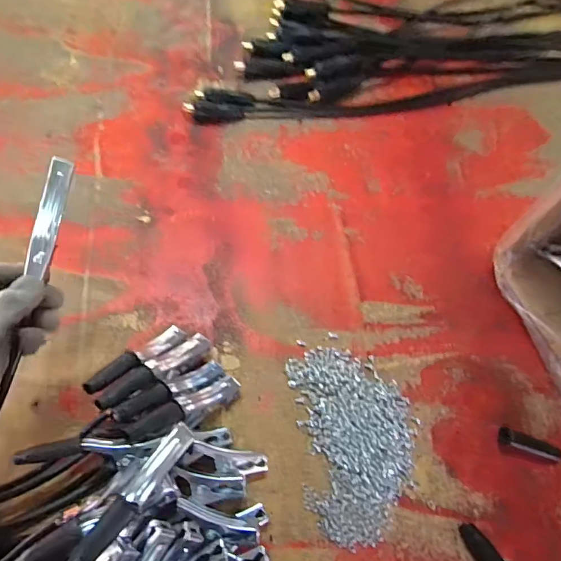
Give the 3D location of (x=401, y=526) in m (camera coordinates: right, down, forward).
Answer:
(0.125, 0.259, 0.453)

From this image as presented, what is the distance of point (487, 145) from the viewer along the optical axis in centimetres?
75.2

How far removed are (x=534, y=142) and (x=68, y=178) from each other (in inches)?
27.72

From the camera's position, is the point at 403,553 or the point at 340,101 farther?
the point at 340,101

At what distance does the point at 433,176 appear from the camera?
700 mm

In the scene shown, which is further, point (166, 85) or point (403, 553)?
point (166, 85)

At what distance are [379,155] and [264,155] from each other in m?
0.171

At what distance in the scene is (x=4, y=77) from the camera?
711 mm

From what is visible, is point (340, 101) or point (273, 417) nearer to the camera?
point (273, 417)

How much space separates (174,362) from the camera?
470 millimetres

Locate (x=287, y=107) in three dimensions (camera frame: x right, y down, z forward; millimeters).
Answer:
(5, -267, 730)

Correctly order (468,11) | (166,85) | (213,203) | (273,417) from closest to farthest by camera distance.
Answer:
(273,417) < (213,203) < (166,85) < (468,11)

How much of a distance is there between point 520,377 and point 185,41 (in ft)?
2.404

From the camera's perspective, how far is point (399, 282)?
0.606 m

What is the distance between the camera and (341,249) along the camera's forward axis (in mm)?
626

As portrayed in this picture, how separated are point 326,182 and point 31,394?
1.608ft

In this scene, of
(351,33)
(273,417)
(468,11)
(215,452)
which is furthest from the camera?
(468,11)

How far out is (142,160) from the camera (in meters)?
0.651

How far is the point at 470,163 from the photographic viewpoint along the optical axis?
72.9cm

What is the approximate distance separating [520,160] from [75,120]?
0.686m

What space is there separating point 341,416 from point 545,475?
0.742 feet

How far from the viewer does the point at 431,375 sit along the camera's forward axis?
0.547 meters

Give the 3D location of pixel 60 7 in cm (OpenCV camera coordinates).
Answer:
(-40.5, -49.4, 80.9)
